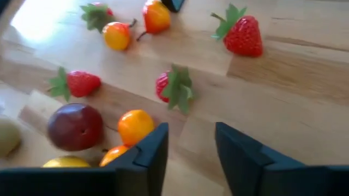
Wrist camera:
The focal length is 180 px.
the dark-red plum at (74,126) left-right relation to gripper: left
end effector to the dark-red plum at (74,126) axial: 4.0 centimeters
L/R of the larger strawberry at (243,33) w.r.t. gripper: right
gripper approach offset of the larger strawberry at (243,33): 5.6 centimeters
